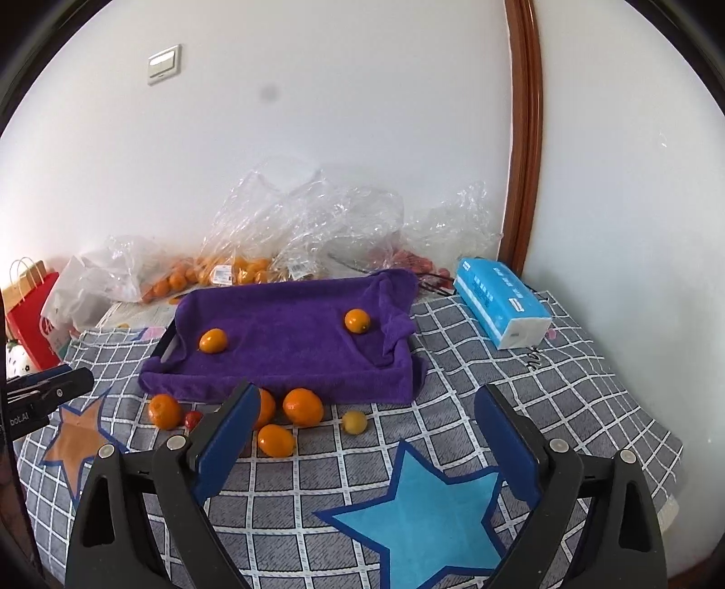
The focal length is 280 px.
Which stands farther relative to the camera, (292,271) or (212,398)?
(292,271)

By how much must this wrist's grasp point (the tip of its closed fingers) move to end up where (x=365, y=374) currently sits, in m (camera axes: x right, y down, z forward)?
(-0.004, 0.029, 0.145)

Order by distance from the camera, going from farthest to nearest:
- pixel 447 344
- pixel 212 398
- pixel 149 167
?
pixel 149 167, pixel 447 344, pixel 212 398

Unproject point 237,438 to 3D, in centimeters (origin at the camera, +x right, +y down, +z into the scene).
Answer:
(-4.6, 4.6, 8.3)

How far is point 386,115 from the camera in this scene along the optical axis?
0.46m

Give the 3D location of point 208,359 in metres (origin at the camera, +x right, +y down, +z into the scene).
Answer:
(-0.213, 0.068, 0.325)

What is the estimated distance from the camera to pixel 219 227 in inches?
18.19

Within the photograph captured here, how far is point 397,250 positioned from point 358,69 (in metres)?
0.38

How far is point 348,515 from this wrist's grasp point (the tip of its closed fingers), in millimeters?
139

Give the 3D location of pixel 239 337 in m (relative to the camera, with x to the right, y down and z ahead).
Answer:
(-0.181, 0.040, 0.364)

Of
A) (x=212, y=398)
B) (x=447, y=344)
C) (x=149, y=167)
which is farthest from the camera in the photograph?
(x=149, y=167)

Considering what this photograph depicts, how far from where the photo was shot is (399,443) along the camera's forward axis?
243 mm

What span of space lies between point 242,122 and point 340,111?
0.648 feet

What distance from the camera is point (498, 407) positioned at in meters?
0.09

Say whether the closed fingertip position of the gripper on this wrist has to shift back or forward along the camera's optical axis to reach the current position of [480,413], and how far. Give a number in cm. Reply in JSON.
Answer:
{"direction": "back", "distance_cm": 2.7}

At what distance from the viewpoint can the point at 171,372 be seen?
0.29m

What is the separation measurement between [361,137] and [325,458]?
0.54m

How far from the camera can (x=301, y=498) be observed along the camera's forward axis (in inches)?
7.49

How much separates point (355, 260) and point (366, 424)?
0.961ft

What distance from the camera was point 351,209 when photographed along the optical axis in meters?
0.36

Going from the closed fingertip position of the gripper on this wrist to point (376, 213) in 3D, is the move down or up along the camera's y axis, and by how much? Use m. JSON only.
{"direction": "up", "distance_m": 0.178}

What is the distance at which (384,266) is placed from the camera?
47.8cm

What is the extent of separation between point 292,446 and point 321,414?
4.4 cm

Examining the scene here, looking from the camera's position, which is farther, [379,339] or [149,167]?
[149,167]

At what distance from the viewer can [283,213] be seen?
0.49 m

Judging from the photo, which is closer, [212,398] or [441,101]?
[212,398]

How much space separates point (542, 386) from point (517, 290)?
5.60 inches
